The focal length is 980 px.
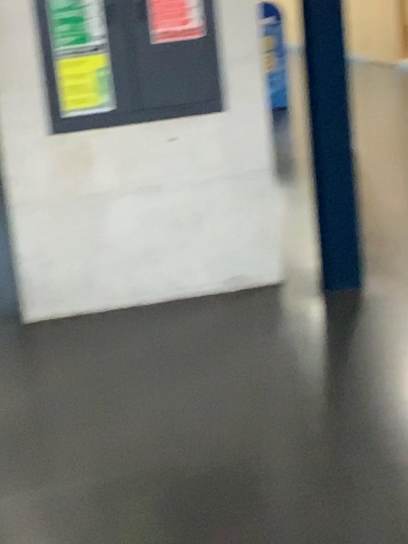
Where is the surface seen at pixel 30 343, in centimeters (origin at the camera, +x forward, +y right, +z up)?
(406, -72, -30)

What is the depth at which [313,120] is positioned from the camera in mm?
4223

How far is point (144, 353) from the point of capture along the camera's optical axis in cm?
384

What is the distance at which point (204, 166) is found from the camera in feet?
14.2

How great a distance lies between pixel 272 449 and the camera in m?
3.03

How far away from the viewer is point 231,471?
2923 millimetres

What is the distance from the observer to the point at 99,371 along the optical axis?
12.2 ft

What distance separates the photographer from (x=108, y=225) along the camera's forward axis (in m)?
4.33

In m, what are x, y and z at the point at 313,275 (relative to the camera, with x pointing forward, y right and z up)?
(4.51, 0.50, -0.01)

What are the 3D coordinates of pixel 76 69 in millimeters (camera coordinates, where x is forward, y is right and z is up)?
(4111, -545, 864)

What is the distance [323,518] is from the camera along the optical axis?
265 centimetres

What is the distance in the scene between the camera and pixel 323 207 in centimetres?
428
